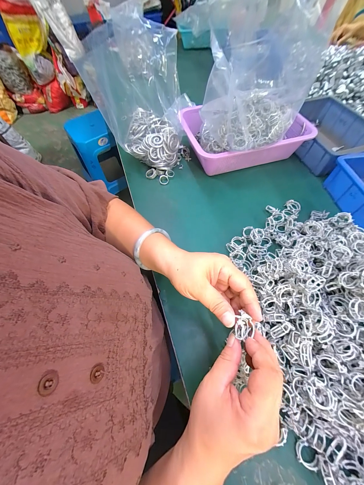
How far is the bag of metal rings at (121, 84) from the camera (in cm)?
41.3
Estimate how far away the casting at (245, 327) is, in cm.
19.6
